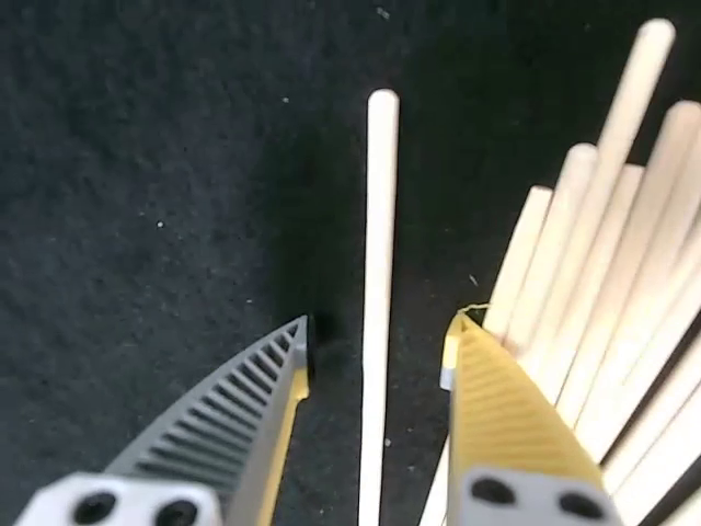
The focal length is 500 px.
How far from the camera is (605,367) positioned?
0.403ft

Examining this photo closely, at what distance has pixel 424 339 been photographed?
0.432ft

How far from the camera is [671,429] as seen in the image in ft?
0.42

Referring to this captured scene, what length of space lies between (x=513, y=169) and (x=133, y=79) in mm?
82

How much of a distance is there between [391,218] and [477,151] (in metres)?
0.02

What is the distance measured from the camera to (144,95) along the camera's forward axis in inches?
4.15

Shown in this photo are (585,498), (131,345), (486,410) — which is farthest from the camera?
(131,345)

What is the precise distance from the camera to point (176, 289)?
13.0 cm

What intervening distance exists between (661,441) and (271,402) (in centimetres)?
10.4

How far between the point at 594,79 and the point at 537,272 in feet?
0.14

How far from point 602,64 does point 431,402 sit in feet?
0.31

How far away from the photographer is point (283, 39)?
0.10m

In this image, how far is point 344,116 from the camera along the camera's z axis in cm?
10.4

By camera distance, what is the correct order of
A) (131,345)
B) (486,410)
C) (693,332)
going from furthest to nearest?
(131,345)
(693,332)
(486,410)

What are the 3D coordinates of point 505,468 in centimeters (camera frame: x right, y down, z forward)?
(2.7, 3.4, 8.0)

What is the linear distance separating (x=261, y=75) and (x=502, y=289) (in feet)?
0.24

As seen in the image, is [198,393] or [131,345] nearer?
[198,393]

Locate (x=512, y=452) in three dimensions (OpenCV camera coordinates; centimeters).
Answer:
(2.9, 3.3, 8.4)

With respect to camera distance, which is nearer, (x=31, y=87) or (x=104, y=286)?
(x=31, y=87)

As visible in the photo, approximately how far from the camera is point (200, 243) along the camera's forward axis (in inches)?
4.83

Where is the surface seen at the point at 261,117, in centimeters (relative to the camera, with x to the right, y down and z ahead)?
(-1.6, -2.9, 10.6)

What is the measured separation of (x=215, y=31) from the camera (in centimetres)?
9.8

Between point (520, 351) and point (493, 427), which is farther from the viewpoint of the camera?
point (520, 351)
